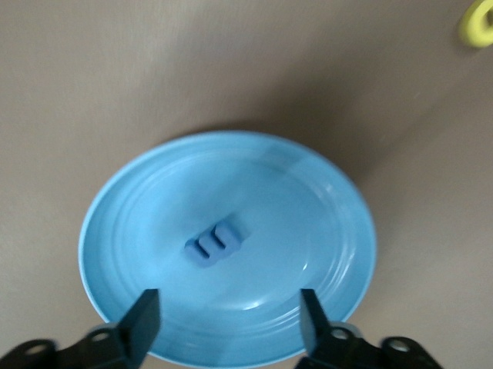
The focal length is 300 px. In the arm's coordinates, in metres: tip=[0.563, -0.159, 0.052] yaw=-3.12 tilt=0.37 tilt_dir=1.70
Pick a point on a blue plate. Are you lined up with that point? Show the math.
Blue plate: at (295, 218)
Where the gripper would land: (230, 243)
Error right in the image ≈ 0.045 m
Error up in the image ≈ 0.018 m
Image right, in the arm's axes = (cos(yaw), sin(yaw)) = (cos(-3.12), sin(-3.12)) = (-1.000, -0.022)
Image up, in the arm's axes = (-sin(yaw), cos(yaw)) = (0.022, -1.000)
Move = error right · image right + error up · image up = 0.045 · (-1.000, -0.022) + 0.018 · (0.022, -1.000) = (-0.045, -0.019) m
Goal = tip + move = (0.563, -0.159) + (-0.045, -0.019) = (0.518, -0.178) m
Length of the move = √((-0.045)² + (-0.019)²) = 0.049 m
Lined up (within 0.02 m)? 0.049 ≥ 0.02, so no
